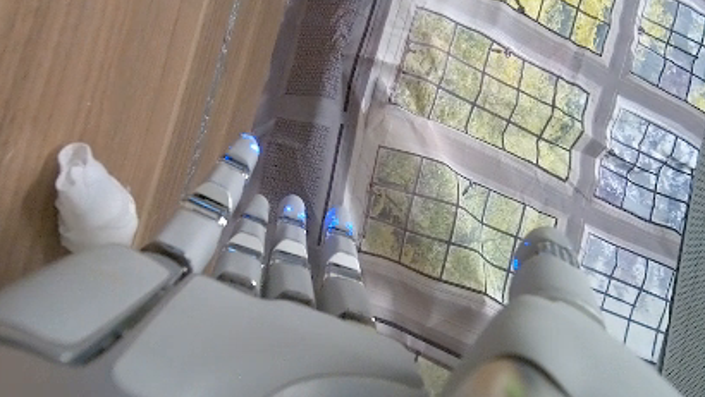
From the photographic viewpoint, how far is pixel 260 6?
49.6 cm

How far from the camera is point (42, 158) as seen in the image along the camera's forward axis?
0.530 feet

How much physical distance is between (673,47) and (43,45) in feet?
3.17

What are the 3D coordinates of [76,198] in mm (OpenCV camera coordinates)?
(-124, 0, 164)

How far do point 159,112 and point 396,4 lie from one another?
0.49m

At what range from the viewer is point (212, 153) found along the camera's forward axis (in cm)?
43.3

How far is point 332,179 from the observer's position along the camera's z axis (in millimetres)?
623

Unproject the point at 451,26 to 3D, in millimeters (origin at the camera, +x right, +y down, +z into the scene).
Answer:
(160, -259, 644)

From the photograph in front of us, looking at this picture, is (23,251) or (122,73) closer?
(23,251)

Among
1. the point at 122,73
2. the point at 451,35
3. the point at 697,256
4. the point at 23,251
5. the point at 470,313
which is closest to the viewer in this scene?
the point at 23,251

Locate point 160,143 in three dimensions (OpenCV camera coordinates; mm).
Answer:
(-146, -38, 283)

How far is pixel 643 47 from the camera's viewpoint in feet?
2.44

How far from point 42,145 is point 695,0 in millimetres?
1049

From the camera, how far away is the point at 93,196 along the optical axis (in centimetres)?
17.1

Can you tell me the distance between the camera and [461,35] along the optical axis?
0.65 meters

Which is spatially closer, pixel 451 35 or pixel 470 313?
pixel 470 313

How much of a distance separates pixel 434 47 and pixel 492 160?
19.6 centimetres

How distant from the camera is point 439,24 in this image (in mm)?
640

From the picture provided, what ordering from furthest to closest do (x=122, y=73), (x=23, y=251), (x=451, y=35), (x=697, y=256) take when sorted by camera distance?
(x=697, y=256), (x=451, y=35), (x=122, y=73), (x=23, y=251)

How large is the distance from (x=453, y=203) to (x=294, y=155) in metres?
0.26

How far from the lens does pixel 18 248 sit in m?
0.16

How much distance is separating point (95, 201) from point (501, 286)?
23.78 inches
